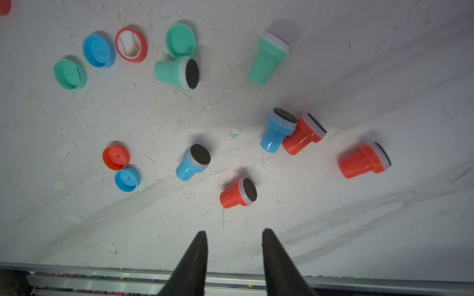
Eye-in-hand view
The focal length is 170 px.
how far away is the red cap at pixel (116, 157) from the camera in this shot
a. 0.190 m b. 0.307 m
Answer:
a. 0.190 m
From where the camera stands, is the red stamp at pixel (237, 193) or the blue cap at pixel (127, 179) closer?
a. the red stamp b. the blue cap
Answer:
a. the red stamp
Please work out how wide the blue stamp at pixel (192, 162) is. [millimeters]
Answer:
23 mm
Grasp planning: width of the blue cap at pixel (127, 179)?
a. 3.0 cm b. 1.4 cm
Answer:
a. 3.0 cm
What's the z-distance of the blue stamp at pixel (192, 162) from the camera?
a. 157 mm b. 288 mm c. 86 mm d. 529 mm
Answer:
a. 157 mm
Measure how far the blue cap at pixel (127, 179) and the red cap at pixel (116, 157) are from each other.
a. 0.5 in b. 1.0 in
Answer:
b. 1.0 in
